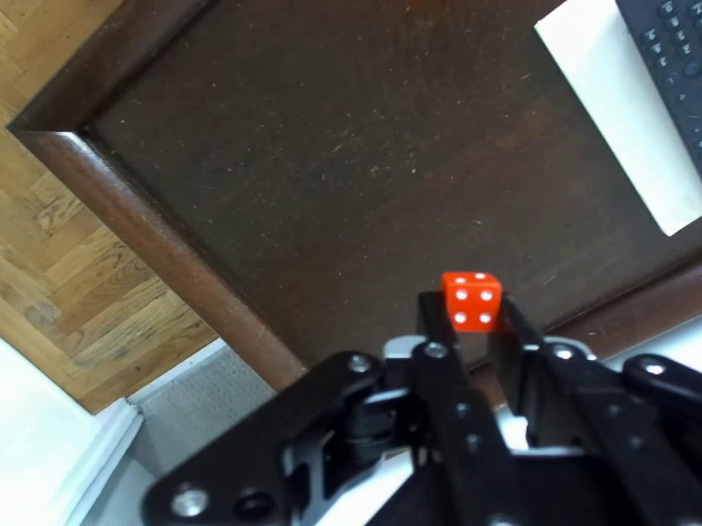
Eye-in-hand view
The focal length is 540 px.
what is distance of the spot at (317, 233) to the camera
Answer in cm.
Roughly 44.6cm from the viewpoint.
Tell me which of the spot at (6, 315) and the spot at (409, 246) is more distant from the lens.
Farther: the spot at (6, 315)
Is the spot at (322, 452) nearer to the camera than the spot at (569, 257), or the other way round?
Looks like the spot at (322, 452).
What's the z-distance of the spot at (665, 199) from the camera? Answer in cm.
Roughly 39.1cm.
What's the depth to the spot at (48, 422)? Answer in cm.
Maybe 140.8cm.
